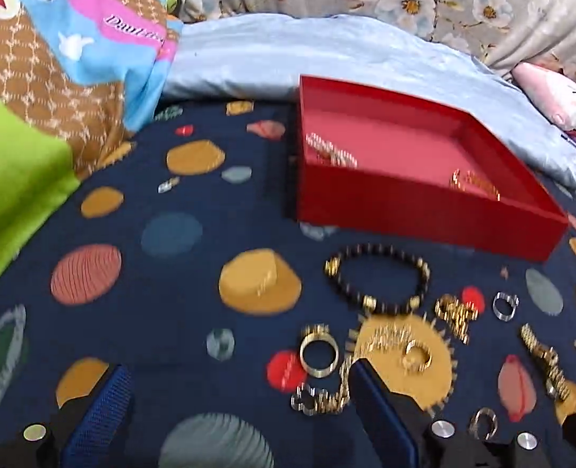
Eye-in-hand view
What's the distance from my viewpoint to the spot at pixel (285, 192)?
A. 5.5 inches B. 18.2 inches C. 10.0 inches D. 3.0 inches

C.

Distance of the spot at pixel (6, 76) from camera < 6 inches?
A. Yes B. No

B.

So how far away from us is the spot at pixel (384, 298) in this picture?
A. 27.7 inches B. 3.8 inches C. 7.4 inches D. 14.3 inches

C.

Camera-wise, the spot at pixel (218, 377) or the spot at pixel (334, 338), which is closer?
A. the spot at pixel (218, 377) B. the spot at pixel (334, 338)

A.

